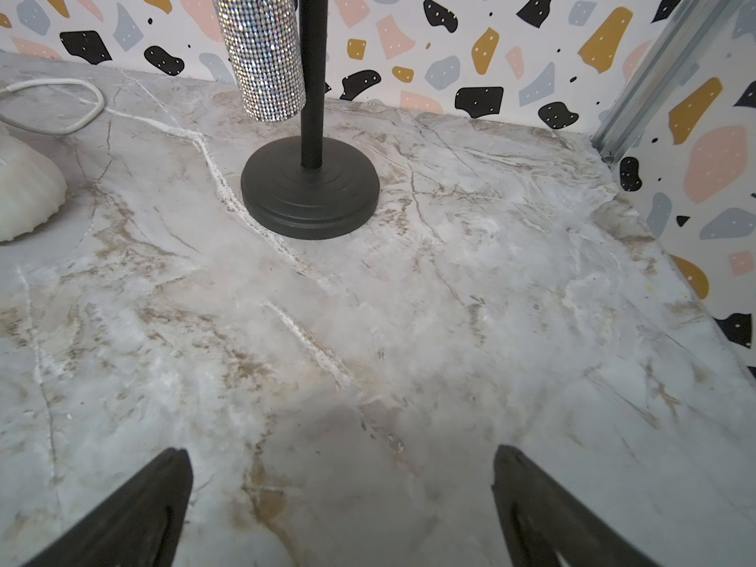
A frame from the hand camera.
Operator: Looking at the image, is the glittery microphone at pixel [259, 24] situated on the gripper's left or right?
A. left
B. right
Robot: A
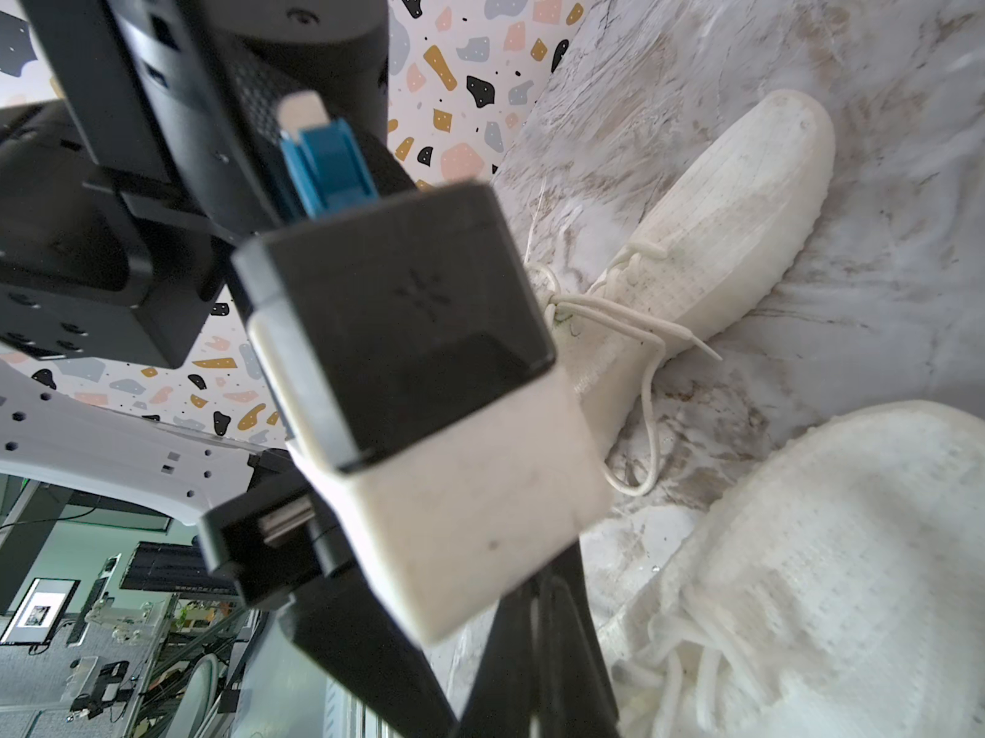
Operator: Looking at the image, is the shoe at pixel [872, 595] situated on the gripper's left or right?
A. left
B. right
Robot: B
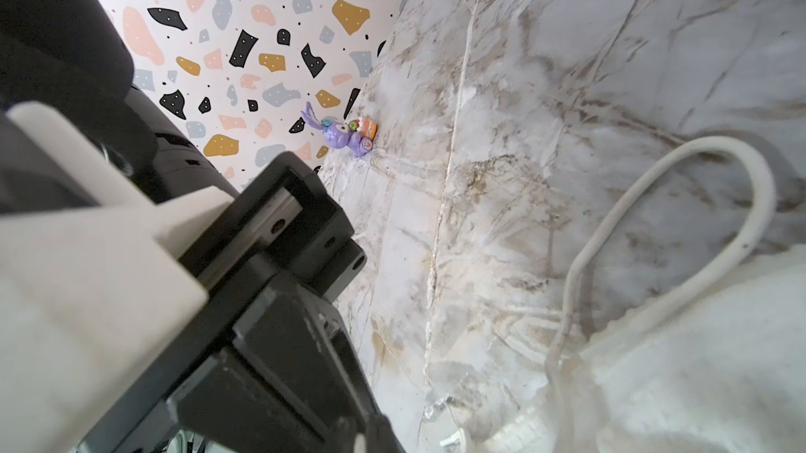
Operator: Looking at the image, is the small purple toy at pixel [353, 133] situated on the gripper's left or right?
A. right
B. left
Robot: B
